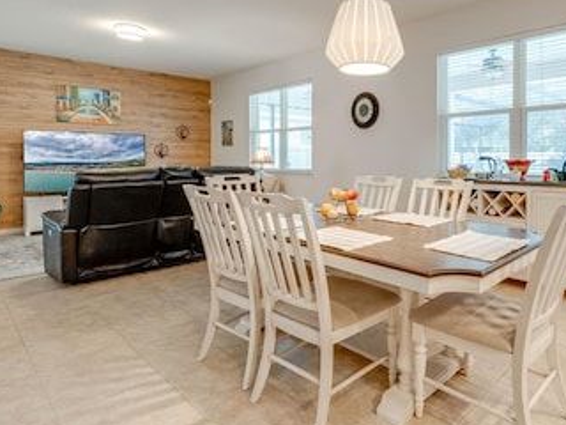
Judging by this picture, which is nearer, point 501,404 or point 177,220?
point 501,404

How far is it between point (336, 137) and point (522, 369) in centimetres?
423

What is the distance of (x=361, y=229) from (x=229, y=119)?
5.93 meters

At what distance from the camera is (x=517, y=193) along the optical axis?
3.08 m

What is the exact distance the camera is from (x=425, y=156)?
164 inches

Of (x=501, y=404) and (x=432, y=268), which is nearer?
(x=432, y=268)

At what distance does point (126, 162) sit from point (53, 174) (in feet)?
3.31

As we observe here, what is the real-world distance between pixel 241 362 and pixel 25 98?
5.91 meters

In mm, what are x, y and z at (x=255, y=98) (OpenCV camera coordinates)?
(-388, -1965, 6961)

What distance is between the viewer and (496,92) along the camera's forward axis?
3556 mm

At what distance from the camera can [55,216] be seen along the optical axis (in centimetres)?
420

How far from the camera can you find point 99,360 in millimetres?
2620

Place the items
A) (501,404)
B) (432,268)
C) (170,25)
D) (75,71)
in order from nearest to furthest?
(432,268) → (501,404) → (170,25) → (75,71)

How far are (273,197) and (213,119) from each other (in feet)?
22.3

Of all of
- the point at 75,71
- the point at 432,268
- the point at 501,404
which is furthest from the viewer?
the point at 75,71

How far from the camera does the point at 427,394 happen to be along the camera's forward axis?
1854mm

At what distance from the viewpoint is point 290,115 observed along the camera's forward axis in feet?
20.6

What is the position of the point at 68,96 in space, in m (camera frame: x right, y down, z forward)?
(-3.14, -1.84, 6.87)

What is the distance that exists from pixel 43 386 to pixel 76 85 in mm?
5691

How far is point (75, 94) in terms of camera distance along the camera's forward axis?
6915mm

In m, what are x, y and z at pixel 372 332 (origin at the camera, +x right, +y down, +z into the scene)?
(0.59, 0.73, 2.66)

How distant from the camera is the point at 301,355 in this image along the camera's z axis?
7.96 ft

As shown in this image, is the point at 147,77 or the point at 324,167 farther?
the point at 147,77
